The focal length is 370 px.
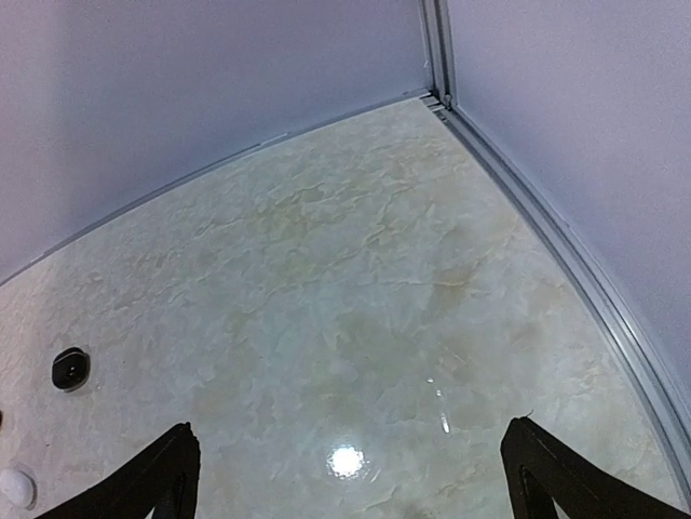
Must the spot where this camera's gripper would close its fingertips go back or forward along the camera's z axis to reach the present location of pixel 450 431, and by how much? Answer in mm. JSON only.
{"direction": "forward", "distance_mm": 138}

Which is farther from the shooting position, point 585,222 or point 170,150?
point 170,150

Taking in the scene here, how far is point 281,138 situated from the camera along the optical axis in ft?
1.675

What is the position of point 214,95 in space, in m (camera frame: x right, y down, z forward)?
(-0.183, -0.224, 0.453)

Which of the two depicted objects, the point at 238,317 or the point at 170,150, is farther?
the point at 170,150

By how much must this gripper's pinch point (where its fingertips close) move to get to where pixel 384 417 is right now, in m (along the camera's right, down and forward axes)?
(0.026, 0.063, 0.156)

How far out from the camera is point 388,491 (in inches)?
8.51

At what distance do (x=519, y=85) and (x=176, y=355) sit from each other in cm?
44.6

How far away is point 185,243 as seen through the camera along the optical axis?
416mm

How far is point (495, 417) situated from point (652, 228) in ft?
0.618

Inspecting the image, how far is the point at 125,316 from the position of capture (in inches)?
14.56

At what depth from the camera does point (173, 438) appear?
0.265 ft

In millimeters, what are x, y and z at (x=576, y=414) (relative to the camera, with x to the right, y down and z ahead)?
(163, 112, 212)

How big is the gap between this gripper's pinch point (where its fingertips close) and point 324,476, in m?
0.173

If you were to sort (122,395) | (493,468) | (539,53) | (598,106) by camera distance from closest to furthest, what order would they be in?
(493,468)
(598,106)
(539,53)
(122,395)

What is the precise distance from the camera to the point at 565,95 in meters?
0.269

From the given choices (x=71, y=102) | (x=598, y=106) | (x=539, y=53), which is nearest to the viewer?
(x=598, y=106)

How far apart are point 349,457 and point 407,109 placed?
428 millimetres

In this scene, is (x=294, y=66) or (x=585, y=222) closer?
(x=585, y=222)

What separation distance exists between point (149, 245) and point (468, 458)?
431mm

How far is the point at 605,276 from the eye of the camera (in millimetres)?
277

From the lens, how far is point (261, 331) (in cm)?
31.8

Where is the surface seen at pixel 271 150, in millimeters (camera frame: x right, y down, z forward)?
(-105, -148, 488)

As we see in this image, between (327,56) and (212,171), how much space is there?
0.229 metres

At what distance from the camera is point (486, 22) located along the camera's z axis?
1.103 ft

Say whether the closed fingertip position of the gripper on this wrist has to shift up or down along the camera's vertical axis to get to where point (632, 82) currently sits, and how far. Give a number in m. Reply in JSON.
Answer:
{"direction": "up", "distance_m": 0.176}

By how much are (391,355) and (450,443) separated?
8.3 cm
